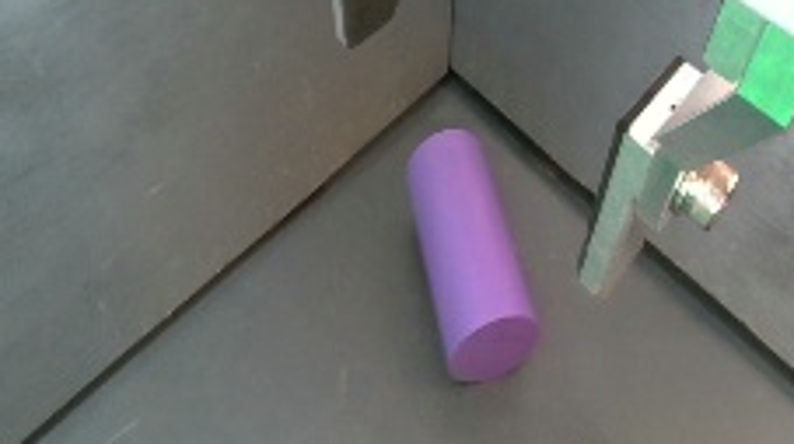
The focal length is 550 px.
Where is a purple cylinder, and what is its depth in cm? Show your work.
Position in the image: (480, 295)
Edges: (427, 265), (511, 243)
Apparent size = √((511 − 427)² + (265 − 243)²) = 87 px
True size ≈ 4.6 cm
Depth = focal length × true size / apparent size = 550 × 4.6 / 87 = 29.1 cm
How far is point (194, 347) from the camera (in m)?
0.31
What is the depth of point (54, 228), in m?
0.28
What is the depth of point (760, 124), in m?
0.09
